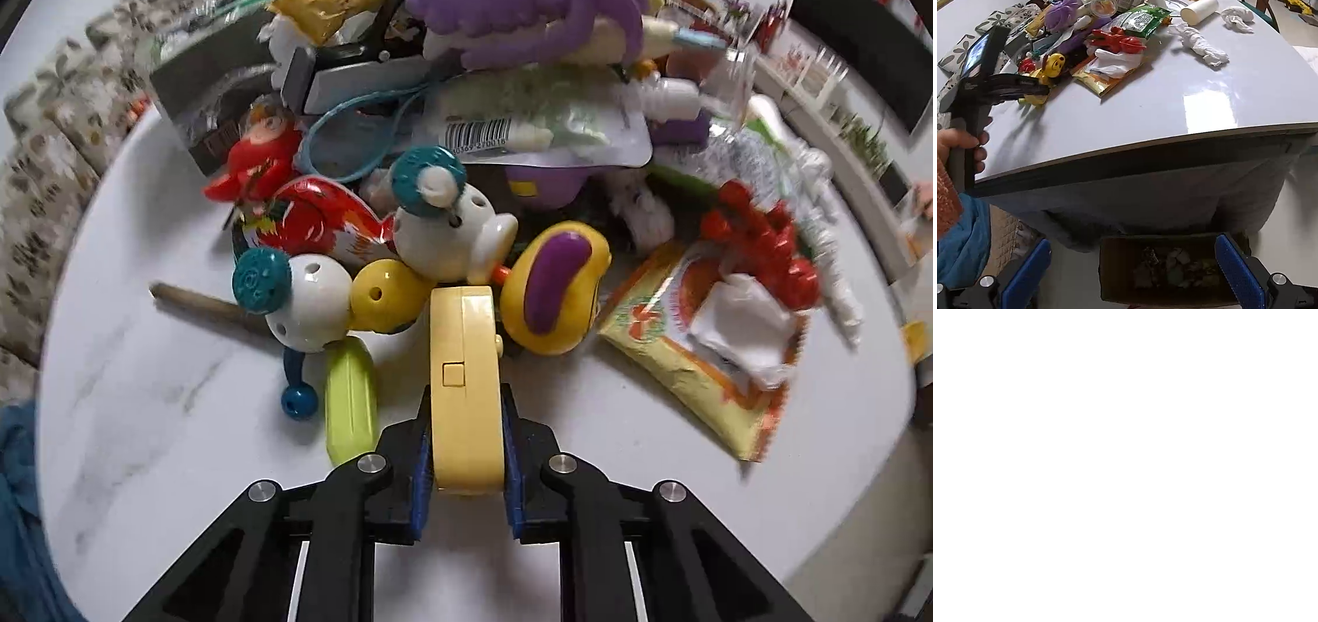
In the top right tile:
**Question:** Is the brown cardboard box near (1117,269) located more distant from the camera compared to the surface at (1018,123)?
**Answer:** yes

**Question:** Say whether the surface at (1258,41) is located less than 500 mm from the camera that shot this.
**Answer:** yes

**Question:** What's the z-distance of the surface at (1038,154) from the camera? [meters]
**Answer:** 0.263 m

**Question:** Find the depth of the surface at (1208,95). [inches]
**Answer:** 8.6 in

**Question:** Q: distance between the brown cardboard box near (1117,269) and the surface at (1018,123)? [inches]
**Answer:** 19.6 in

